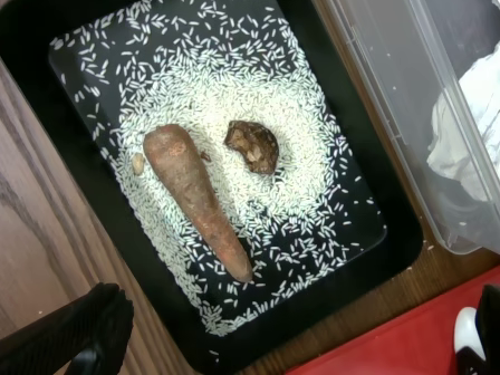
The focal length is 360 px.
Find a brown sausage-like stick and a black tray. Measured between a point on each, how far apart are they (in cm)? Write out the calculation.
Brown sausage-like stick: at (171, 150), depth ~ 23.3 cm
Black tray: at (51, 10), depth ~ 22.8 cm
Difference in the image plane ~ 11.6 cm
Depth difference = 23.3 - 22.8 = 0.5 cm
Straight-line distance = sqrt(difference in the image plane**2 + depth difference**2) = sqrt(11.6**2 + 0.5**2) = 11.6 cm
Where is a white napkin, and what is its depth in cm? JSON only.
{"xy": [498, 95], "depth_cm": 29.4}
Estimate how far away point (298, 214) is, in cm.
28.4
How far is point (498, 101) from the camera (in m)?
0.294
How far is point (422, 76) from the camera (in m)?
0.219
